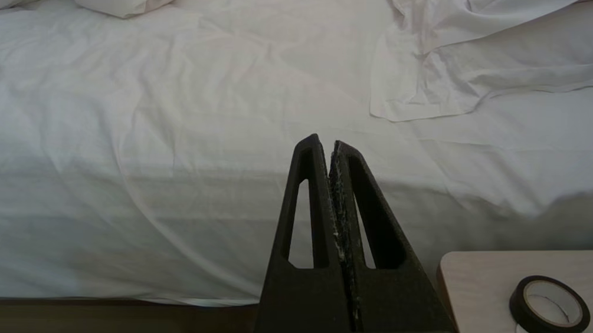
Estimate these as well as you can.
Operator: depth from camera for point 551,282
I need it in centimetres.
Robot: 33.2 cm
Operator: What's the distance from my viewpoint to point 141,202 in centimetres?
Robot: 42.3 cm
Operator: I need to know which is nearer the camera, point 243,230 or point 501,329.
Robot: point 501,329
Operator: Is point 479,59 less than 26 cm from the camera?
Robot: nope
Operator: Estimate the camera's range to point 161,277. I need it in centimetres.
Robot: 49.4 cm
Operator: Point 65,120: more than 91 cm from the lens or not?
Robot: nope
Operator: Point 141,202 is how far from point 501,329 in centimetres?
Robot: 37.4 cm
